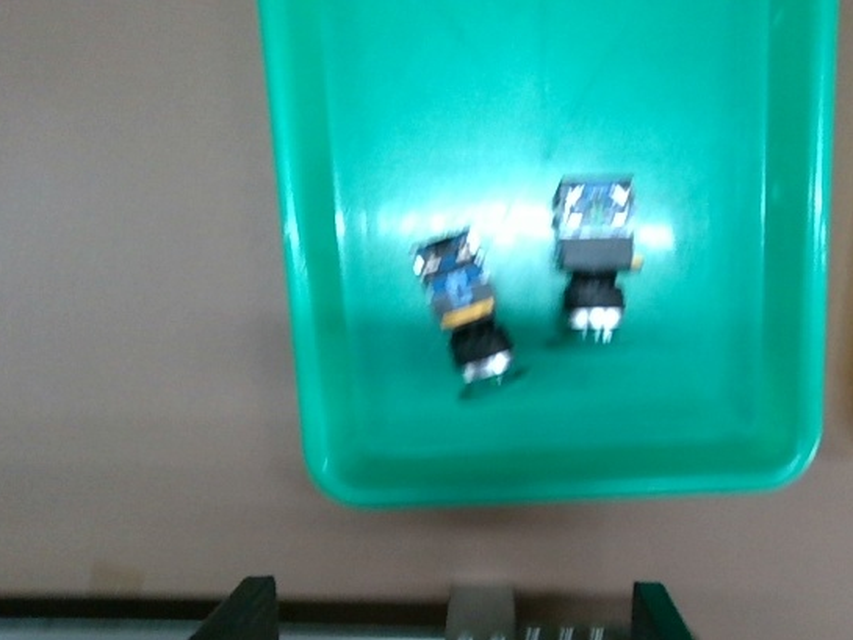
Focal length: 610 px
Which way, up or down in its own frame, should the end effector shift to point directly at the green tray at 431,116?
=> up
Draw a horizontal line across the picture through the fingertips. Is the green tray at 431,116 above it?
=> yes
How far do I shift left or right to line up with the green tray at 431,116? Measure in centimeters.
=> 2.1 centimeters to the left
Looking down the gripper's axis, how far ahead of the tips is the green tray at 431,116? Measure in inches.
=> roughly 5.9 inches
